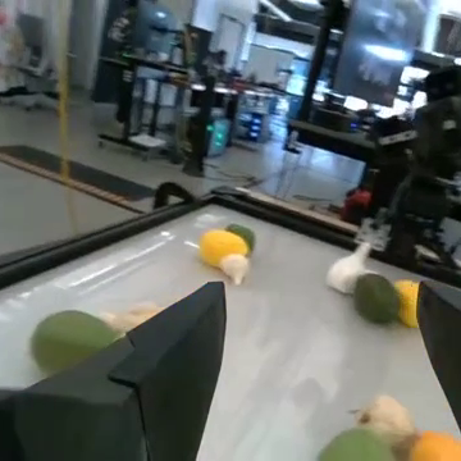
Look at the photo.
Question: Moving the dark green oval toy fruit located at column 374, row 292 only sideways to close the gap with the yellow fruit located at column 223, row 243, does it go left or right? Answer in JSON.
Answer: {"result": "left"}

Question: Is a small rightward camera yaw a good way to centre the dark green oval toy fruit located at column 374, row 292? Answer in JSON.
Answer: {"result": "yes"}

